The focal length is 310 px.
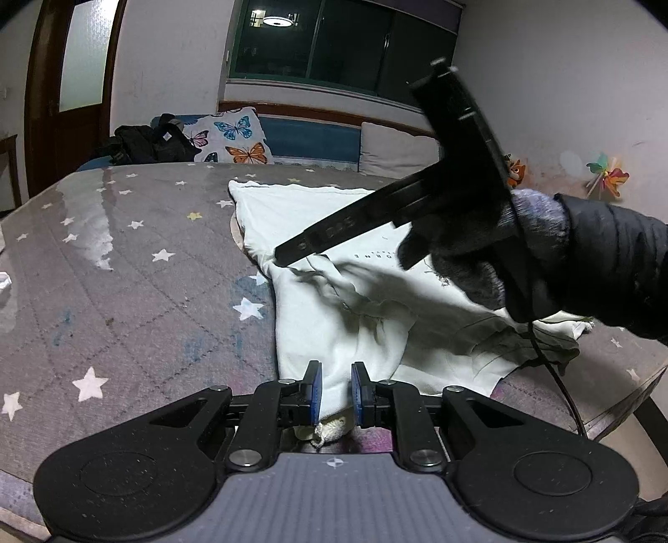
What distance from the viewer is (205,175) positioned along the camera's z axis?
520 mm

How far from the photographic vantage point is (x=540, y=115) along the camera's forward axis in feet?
5.067

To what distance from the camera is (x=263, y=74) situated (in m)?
2.150

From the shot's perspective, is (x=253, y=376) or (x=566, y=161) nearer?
(x=253, y=376)

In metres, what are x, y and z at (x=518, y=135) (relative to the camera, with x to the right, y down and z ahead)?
(1.342, -1.169, 1.795)

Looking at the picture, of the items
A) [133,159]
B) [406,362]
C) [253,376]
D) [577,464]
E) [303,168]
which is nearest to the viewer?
[577,464]

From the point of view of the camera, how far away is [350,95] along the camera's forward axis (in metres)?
2.296

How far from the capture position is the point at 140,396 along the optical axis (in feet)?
0.479

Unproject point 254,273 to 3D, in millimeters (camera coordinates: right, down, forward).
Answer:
(-74, -18, 272)

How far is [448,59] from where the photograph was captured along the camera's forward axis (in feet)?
7.658

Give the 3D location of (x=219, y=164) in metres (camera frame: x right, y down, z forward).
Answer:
(-0.256, -0.283, 0.602)

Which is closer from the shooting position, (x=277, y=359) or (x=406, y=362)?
(x=277, y=359)

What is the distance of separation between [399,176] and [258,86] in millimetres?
1416

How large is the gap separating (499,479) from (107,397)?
0.190m

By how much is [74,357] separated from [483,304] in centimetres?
28.9

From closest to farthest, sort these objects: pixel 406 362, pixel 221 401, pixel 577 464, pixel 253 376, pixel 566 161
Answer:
pixel 577 464 → pixel 221 401 → pixel 253 376 → pixel 406 362 → pixel 566 161

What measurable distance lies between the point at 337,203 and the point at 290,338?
338mm

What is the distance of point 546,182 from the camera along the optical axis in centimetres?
162.8

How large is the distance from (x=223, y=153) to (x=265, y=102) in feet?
3.510

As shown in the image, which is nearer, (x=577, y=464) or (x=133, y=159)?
(x=577, y=464)

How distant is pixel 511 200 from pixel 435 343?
0.121 meters

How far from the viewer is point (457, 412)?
85 mm

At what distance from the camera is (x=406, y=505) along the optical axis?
46 millimetres
